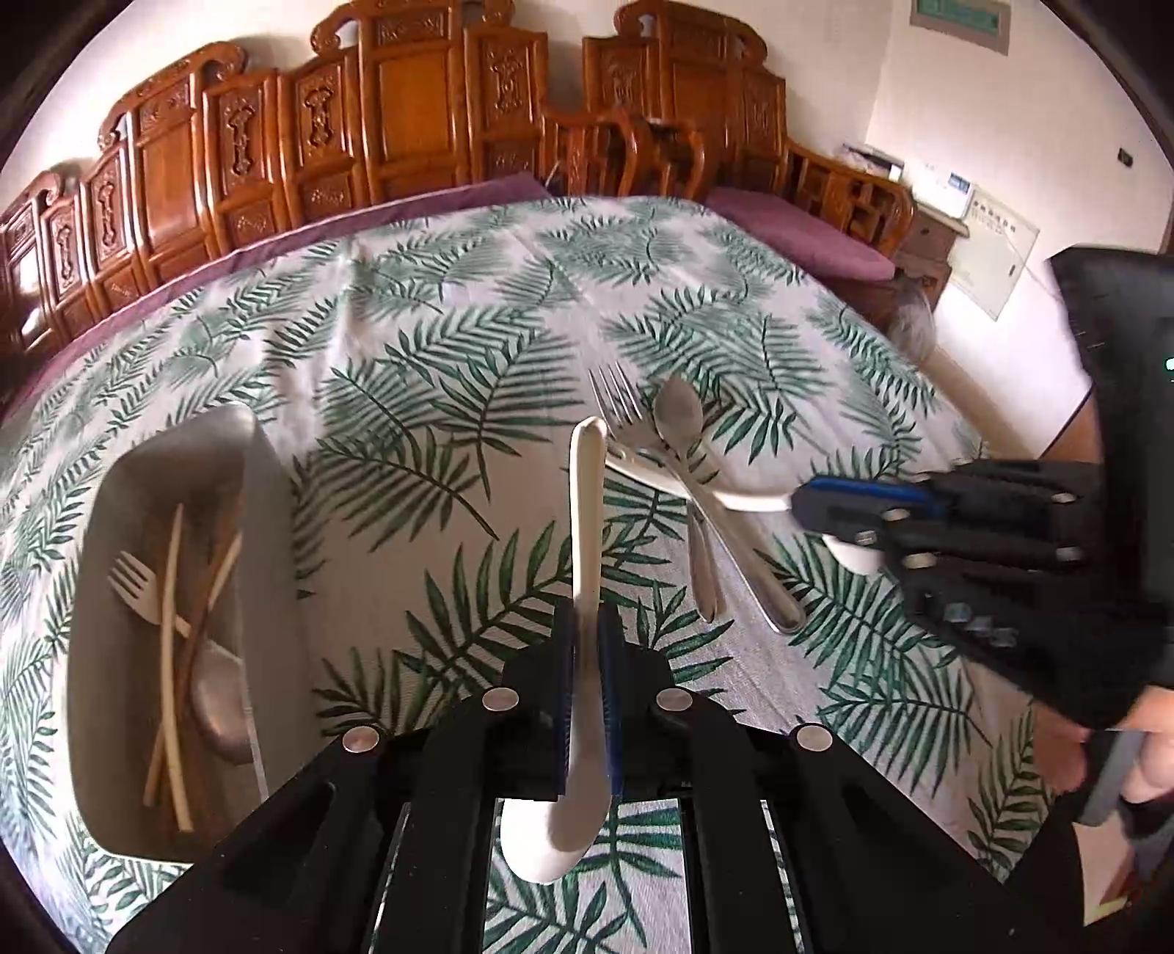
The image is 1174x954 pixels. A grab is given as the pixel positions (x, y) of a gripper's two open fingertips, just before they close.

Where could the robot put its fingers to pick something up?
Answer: [[613, 405], [734, 412]]

